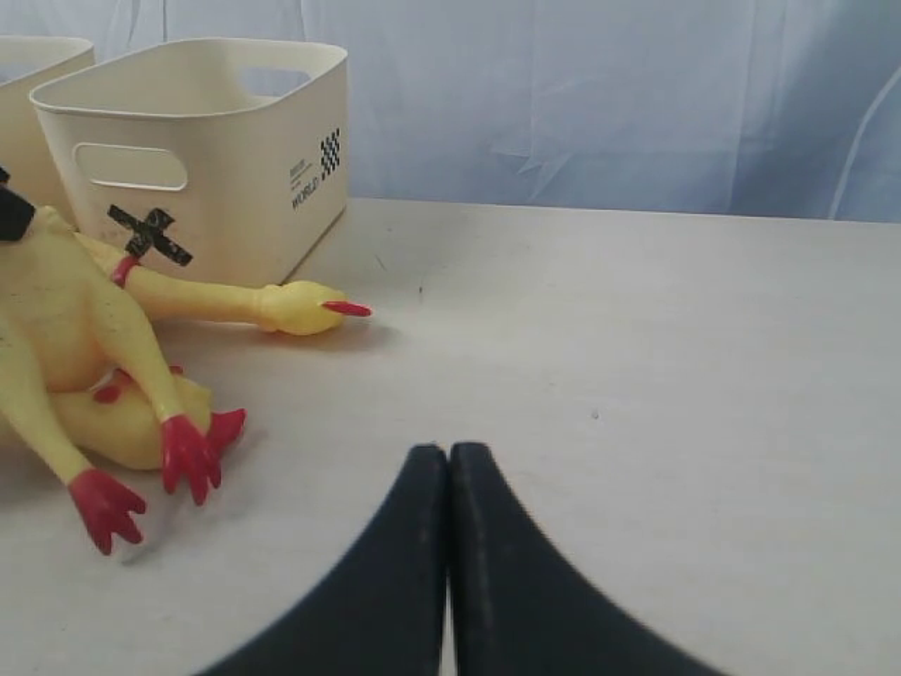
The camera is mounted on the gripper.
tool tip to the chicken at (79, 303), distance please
Distance is 302 millimetres.

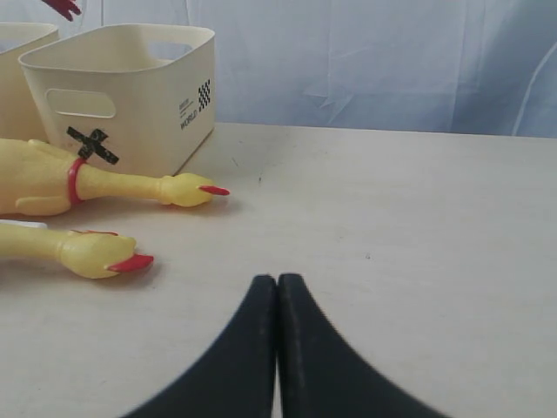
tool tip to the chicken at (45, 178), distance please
Distance is 412 millimetres.

